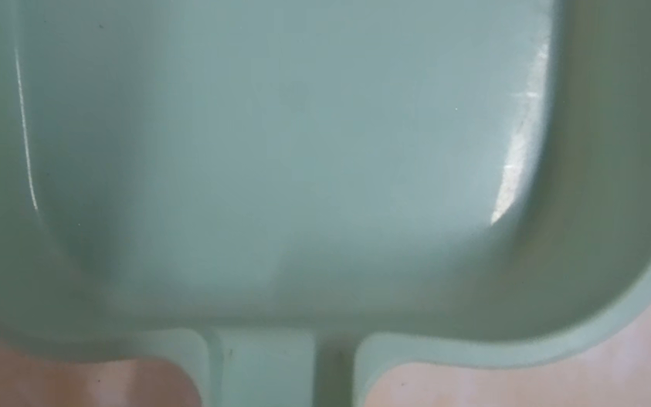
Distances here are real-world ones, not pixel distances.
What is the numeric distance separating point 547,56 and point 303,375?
0.263ft

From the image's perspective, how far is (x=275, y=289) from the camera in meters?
0.12

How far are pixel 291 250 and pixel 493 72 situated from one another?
5.6cm

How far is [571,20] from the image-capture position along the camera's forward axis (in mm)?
114

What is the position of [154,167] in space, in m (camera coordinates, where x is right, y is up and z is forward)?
(-0.040, 0.008, 0.117)

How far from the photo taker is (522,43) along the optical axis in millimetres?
115

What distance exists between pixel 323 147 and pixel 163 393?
7.6 centimetres

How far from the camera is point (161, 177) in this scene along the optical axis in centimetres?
11.7

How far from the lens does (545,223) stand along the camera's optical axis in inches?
4.52

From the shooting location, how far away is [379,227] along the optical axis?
117mm

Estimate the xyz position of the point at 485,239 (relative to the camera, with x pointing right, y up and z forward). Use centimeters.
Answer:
(3.4, -0.7, 11.7)

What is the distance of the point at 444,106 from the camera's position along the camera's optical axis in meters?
0.12

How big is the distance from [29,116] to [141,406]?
0.251ft

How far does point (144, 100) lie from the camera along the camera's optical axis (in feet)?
0.38
